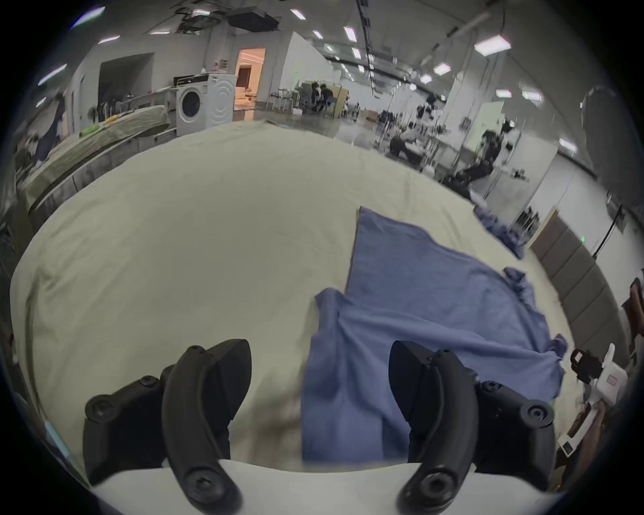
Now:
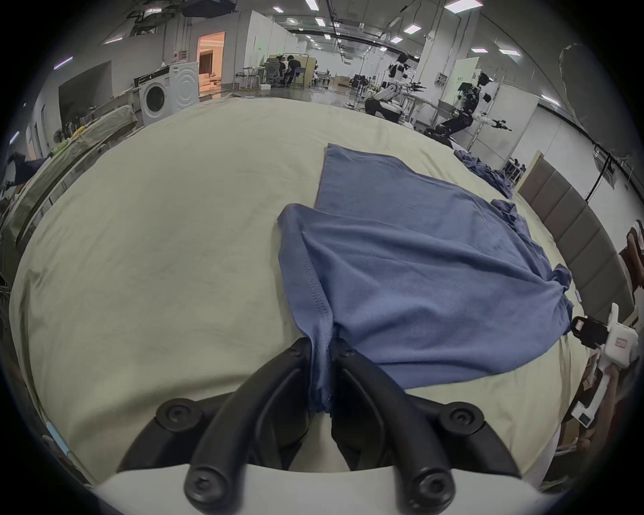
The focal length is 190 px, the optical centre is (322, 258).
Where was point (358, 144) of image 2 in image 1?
[387, 206]
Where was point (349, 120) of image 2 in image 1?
[379, 172]
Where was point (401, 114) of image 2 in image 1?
[424, 156]
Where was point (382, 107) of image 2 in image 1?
[406, 147]
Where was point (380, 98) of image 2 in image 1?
[405, 138]
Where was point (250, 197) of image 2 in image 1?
[284, 270]
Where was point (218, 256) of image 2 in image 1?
[254, 334]
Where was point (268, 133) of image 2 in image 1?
[302, 183]
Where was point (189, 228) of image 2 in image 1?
[223, 294]
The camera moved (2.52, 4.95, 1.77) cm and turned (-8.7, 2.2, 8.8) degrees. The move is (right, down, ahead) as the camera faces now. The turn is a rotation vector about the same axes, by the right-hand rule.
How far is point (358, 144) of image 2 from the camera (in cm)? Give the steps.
Same point in image 1: (387, 206)
Lens distortion: too large to triangulate
Depth ≈ 34.2 cm
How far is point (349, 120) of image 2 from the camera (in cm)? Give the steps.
Same point in image 1: (379, 172)
Lens distortion: too large to triangulate
Depth ≈ 49.6 cm
